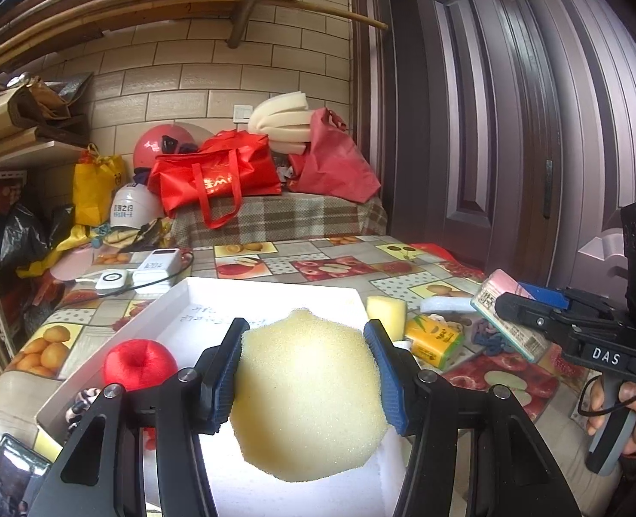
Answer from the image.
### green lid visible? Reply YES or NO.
NO

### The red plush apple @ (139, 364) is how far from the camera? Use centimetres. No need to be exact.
Approximately 16 cm

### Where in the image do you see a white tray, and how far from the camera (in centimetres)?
(275, 289), 35 cm

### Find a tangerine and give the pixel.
I can't answer that: there isn't a tangerine in the photo.

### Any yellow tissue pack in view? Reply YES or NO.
YES

